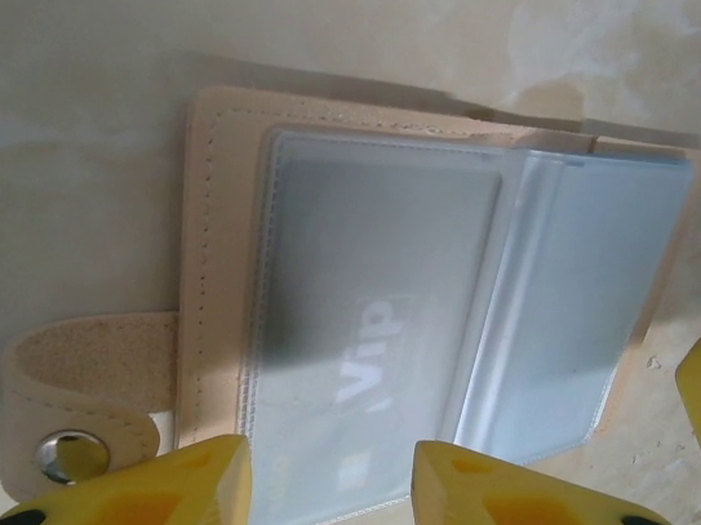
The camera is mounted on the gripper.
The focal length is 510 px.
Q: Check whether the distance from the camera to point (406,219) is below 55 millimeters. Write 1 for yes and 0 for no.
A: 0
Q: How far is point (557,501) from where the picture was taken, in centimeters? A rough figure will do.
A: 7 centimeters
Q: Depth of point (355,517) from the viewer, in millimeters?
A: 143 millimeters
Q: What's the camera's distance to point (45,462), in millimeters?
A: 71 millimeters
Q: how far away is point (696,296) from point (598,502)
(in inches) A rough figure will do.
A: 7 inches
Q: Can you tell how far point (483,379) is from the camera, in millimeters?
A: 136 millimeters
